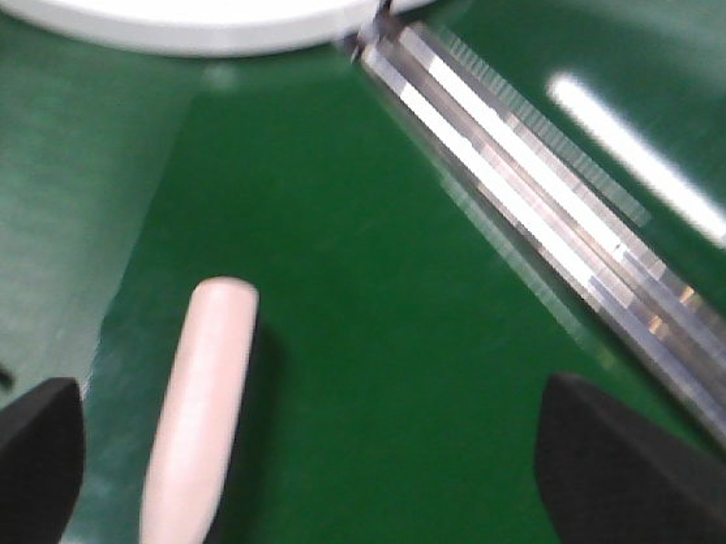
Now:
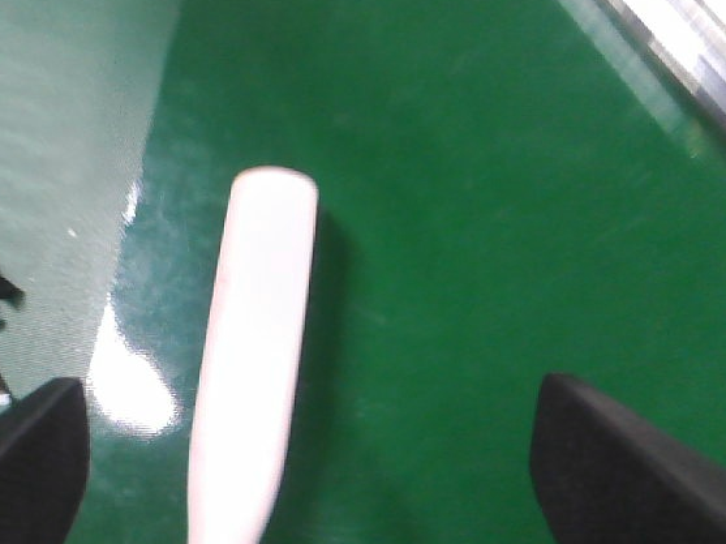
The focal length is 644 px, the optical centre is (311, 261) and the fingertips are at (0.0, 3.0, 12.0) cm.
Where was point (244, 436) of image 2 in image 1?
[190, 469]
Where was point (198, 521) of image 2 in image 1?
[148, 535]
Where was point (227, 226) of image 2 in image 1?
[187, 321]
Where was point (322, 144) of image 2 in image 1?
[263, 274]
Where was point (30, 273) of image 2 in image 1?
[21, 363]
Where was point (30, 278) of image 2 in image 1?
[20, 368]
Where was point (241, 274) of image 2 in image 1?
[196, 351]
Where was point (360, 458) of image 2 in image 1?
[283, 521]
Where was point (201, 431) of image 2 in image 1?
[157, 466]
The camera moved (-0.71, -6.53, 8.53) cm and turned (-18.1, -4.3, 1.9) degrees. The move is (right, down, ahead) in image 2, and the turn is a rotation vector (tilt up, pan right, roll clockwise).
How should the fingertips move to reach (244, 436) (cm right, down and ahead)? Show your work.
Same point in image 1: (190, 469)
Lens distortion: small
Without the rotation = (190, 469) rotated by (18.1, 4.3, -1.9) degrees = (248, 261)
Shift in y = 261 − 436 = -175 px
Pixels from centre = 261 − 261 = 0 px
Depth = (focal length × move down − pixels from centre × move ahead) / shift = (644 × (-6.53) − 0 × 8.53) / (-175) = (-4205.32 − 0) / (-175) = -4205.32 / (-175) = 24.0 cm
Right of the camera = (x − centre x) × depth / focal length = (244 − 311) × 24.0 / 644 = -2.5 cm
Down from the camera = (y − centre y) × depth / focal length = (436 − 261) × 24.0 / 644 = 6.5 cm
From the fingertips = (right, down, depth) − fingertips = (-2.5, 6.5, 24.0) − (0.0, 3.0, 12.0) = (-2.5, 3.5, 12.0) cm
Between the fingers? no
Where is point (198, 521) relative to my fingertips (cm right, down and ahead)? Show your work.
Same point in image 1: (148, 535)
Lens distortion: small
Without the rotation = (148, 535) rotated by (18.1, 4.3, -1.9) degrees = (214, 318)
Shift in y = 318 − 521 = -203 px
Pixels from centre = 318 − 261 = 57 px
Depth = (focal length × move down − pixels from centre × move ahead) / shift = (644 × (-6.53) − 57 × 8.53) / (-203) = (-4205.32 − 486.21) / (-203) = -4691.53 / (-203) = 23.1 cm
Right of the camera = (x − centre x) × depth / focal length = (198 − 311) × 23.1 / 644 = -4.1 cm
Down from the camera = (y − centre y) × depth / focal length = (521 − 261) × 23.1 / 644 = 9.3 cm
From the fingertips = (right, down, depth) − fingertips = (-4.1, 9.3, 23.1) − (0.0, 3.0, 12.0) = (-4.1, 6.3, 11.1) cm
Between the fingers? no
